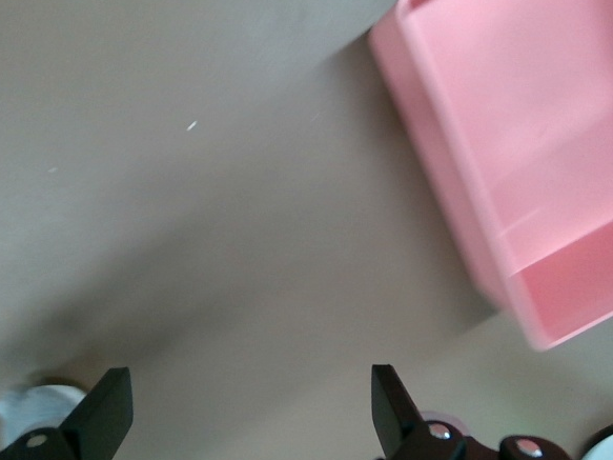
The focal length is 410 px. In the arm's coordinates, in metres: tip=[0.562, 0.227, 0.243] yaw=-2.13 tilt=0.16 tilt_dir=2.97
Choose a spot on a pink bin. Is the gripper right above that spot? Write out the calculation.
Pink bin: at (494, 58)
Spot straight below the gripper: (249, 220)
Offset right in the image ≈ 0.233 m
Offset up in the image ≈ 0.148 m
Image right, in the arm's axes = (cos(yaw), sin(yaw)) = (cos(-2.13), sin(-2.13)) = (-0.531, -0.848)
Image up, in the arm's axes = (-sin(yaw), cos(yaw)) = (0.848, -0.531)
Move = offset right × image right + offset up × image up = 0.233 × (-0.531, -0.848) + 0.148 × (0.848, -0.531) = (0.002, -0.276) m
New position = tip + move = (0.562, 0.227) + (0.002, -0.276) = (0.564, -0.049) m
Distance to move = √(0.002² + (-0.276)²) = 0.276 m
Lined up (within 0.02 m)? 0.276 ≥ 0.02, so no
